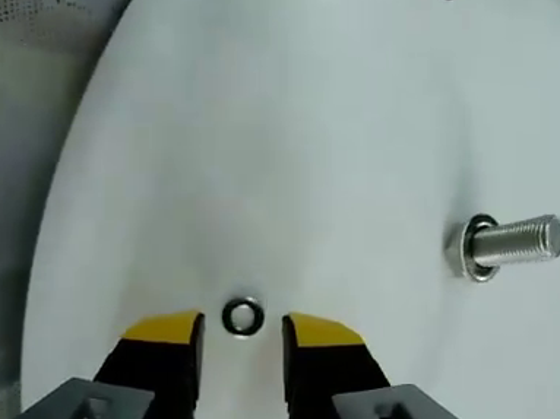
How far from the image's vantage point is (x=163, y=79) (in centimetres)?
14.9

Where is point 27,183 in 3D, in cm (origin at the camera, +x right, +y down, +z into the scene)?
(-13.9, -1.2, 13.0)

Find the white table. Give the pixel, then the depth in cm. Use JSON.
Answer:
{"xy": [337, 85], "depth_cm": 15.9}

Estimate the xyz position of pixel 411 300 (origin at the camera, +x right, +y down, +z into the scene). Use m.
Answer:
(0.068, 0.046, 0.144)

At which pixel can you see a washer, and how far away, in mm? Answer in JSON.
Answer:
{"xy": [243, 316], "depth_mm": 134}

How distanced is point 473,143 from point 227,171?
0.491 ft

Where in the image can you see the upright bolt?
(505, 244)

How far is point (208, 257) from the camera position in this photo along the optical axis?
13.6 centimetres

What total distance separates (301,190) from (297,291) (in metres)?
0.047

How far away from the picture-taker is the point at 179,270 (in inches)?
5.27

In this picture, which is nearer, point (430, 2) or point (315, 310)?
point (315, 310)

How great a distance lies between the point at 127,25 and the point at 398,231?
0.199m

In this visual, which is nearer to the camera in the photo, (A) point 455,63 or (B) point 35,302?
(B) point 35,302

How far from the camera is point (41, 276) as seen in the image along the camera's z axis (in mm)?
124

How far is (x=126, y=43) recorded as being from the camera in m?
0.151

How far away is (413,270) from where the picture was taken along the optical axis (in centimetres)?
14.6

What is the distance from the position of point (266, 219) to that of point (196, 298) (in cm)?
4.8

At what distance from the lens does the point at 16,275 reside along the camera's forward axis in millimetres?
132

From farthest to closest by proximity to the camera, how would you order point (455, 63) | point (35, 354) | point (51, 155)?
point (455, 63), point (51, 155), point (35, 354)

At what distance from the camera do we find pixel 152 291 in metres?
0.131
